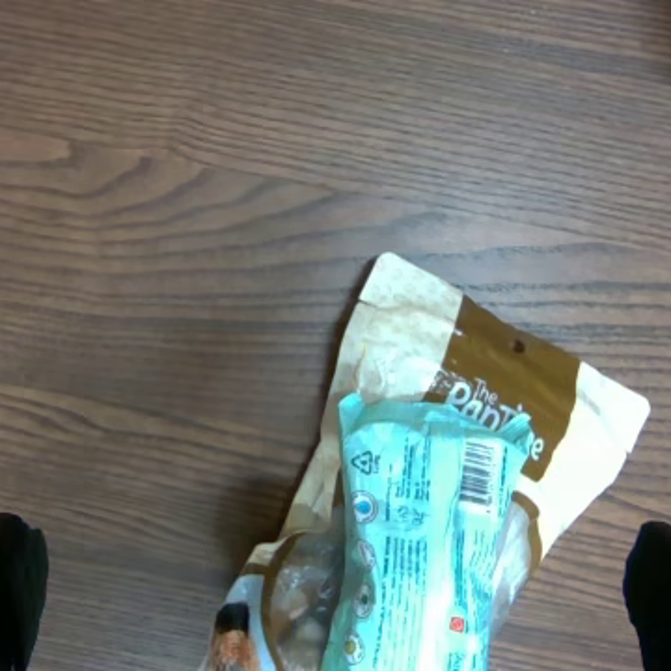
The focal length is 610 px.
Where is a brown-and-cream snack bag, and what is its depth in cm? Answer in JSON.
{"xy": [427, 351], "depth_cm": 26.2}
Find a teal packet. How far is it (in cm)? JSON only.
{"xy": [431, 466], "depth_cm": 24.3}
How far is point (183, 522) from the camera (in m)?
0.30
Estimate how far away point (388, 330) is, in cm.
26.4
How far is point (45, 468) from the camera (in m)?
0.30
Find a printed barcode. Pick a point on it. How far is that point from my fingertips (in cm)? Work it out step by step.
Where the fingertips would meet: at (318, 551), depth ≈ 9.5 cm
Printed barcode: at (481, 466), depth ≈ 24.3 cm
Forward = object depth - fingertip depth = 24.3 - 9.5 = 14.8 cm
Right of the fingertips ≈ 6.4 cm
Down from the fingertips ≈ 1.8 cm
Straight-line distance = √(forward² + right² + down²) = √(14.8² + 6.4² + 1.8²) = 16.2 cm
